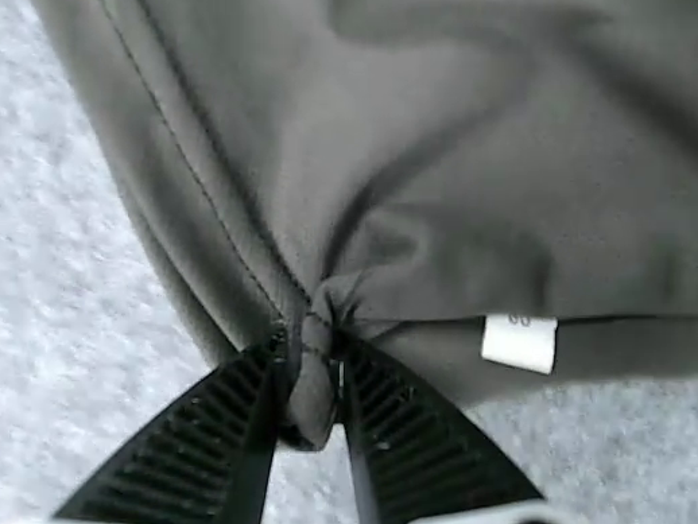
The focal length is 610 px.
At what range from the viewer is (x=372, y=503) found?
85mm

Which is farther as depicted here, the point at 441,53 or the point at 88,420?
the point at 88,420

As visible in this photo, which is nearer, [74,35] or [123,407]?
[74,35]

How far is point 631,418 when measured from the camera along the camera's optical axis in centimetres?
14.3

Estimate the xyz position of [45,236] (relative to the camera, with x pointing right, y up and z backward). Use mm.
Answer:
(-71, 6, -142)

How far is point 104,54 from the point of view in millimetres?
124

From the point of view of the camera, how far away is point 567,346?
0.133m

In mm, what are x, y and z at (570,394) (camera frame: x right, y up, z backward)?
(51, -30, -142)

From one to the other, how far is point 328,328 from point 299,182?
1.21 inches

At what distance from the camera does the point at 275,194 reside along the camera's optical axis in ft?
0.425

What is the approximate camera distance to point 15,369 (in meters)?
0.152

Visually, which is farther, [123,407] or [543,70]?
[123,407]

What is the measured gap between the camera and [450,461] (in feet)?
0.295

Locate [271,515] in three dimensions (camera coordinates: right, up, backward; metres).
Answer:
(-0.020, -0.064, -0.158)

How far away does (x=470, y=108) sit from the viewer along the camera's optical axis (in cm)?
12.1

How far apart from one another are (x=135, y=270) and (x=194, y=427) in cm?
5.8

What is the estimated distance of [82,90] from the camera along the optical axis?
0.126m

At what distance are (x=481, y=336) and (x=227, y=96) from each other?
0.242 ft

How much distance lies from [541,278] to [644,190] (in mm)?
26

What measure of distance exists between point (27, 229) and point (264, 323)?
0.198 feet

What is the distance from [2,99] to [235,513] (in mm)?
105
